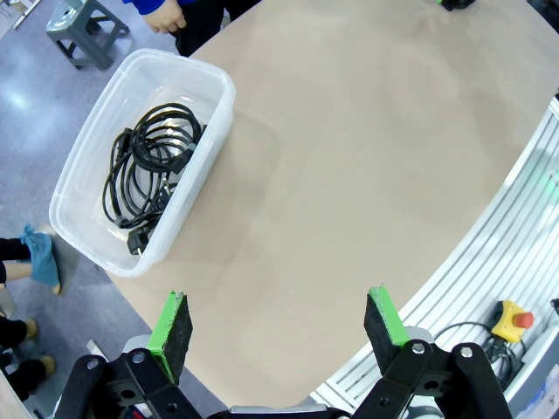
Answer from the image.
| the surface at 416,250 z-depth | 49 centimeters. |
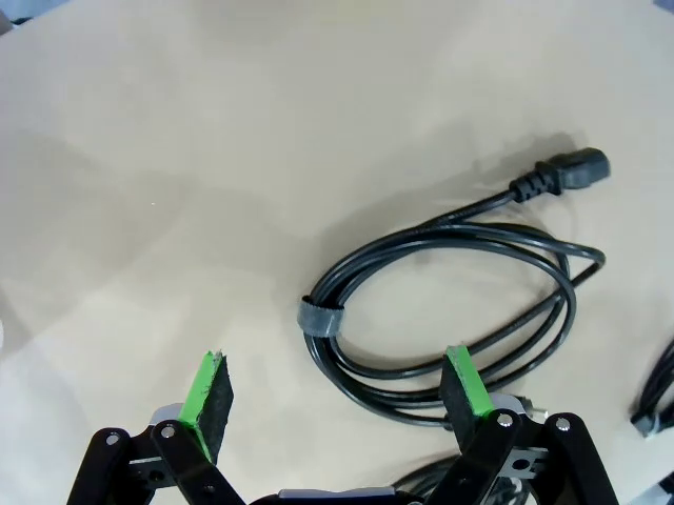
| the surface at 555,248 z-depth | 17 centimeters. |
